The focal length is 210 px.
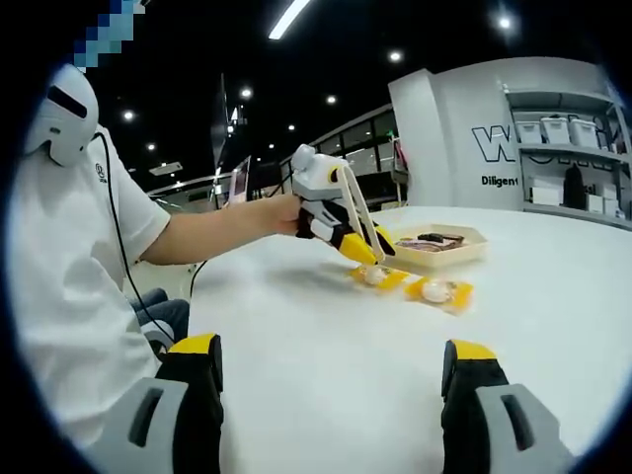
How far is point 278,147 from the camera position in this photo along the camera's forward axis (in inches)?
191.99

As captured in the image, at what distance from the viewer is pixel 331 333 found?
0.19 meters

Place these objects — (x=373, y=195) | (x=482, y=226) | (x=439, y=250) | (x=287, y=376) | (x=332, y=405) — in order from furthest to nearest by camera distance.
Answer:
(x=373, y=195) > (x=482, y=226) > (x=439, y=250) > (x=287, y=376) > (x=332, y=405)

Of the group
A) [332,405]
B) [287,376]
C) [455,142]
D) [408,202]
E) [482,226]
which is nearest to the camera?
[332,405]

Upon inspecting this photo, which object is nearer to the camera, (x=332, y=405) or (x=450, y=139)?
(x=332, y=405)

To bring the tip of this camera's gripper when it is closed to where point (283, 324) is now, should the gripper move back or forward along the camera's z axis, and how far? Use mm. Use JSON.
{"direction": "forward", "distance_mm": 85}

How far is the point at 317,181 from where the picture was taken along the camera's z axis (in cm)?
28.5

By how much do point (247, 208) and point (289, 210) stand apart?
0.259 ft

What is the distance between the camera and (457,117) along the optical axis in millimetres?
1874

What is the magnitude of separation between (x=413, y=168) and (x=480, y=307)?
8.901 feet

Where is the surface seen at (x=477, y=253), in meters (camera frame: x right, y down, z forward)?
(0.237, 0.012, 0.267)

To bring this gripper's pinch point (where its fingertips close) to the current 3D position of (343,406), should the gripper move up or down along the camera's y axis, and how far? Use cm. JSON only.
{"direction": "down", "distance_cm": 4.9}

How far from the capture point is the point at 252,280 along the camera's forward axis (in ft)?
1.16

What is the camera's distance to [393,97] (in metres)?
2.28

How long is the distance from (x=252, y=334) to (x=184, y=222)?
0.823 feet

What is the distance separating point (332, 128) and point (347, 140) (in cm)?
51.8

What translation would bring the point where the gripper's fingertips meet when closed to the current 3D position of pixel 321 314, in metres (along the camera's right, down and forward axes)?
(-0.018, 0.021, 0.096)

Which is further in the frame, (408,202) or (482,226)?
(408,202)

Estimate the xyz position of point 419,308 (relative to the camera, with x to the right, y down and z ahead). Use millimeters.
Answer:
(98, 67, 201)

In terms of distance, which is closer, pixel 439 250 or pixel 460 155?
pixel 439 250

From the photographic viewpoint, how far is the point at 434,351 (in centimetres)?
13.7

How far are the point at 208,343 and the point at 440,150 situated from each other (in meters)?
2.73

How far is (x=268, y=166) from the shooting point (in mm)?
2665

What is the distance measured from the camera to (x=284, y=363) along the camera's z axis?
5.99 inches

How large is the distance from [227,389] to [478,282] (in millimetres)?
300

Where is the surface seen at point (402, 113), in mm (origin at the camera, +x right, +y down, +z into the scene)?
(1020, -1807, 2280)

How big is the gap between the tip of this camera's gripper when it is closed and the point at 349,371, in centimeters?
4.1
